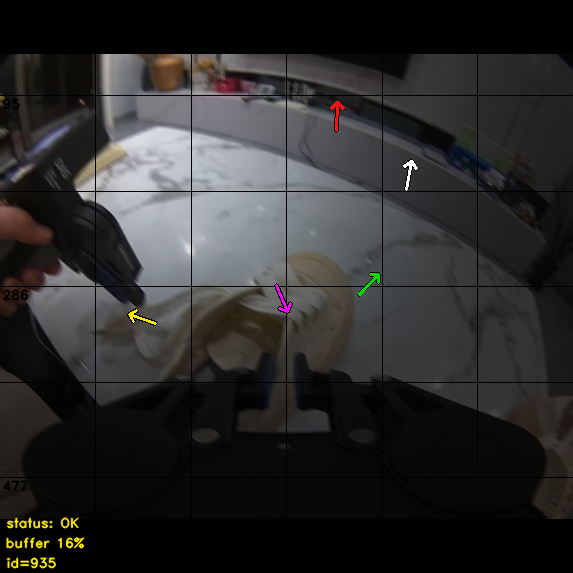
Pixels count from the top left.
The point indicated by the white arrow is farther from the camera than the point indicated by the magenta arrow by 104.8 cm.
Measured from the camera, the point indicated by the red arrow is 141.1 cm away.
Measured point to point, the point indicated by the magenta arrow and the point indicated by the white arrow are 146.9 cm apart.
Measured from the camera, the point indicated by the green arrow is 36.5 cm away.
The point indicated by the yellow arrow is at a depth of 24.3 cm.
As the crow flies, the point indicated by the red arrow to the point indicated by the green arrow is 163.4 cm.
